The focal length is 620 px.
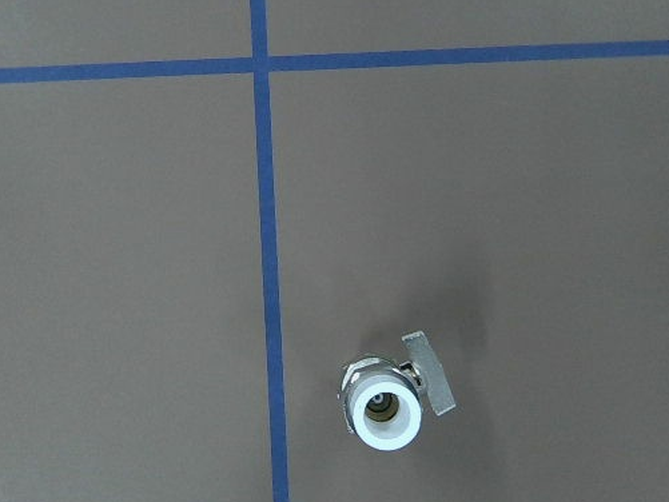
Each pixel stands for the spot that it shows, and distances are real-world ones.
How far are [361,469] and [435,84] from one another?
0.800ft

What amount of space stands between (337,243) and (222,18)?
156mm

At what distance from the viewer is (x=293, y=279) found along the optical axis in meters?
0.38

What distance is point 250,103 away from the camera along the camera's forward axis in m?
0.38

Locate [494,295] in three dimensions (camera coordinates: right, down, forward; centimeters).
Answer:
(10.0, 2.8, 39.0)

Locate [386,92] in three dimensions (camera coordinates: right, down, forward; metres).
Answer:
(0.032, -0.098, 0.383)

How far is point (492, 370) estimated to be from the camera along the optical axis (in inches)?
15.40

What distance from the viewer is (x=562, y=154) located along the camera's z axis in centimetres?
38.9

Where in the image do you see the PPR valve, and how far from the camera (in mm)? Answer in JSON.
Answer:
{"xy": [387, 409], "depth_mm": 347}

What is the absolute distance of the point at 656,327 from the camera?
0.40 metres

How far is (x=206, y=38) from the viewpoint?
37.7 cm

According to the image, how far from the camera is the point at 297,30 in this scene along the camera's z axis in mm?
380

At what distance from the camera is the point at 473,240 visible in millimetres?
388

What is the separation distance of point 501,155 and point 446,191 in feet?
0.13

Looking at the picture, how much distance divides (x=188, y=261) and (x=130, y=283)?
0.128 feet
